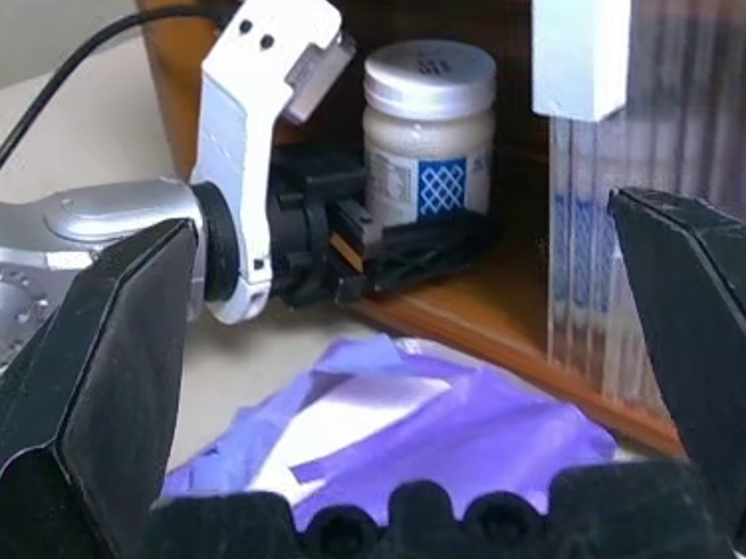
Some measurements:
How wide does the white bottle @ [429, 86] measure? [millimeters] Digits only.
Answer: 48
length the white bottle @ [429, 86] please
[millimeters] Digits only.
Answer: 70
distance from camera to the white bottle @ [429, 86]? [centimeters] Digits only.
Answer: 27.9
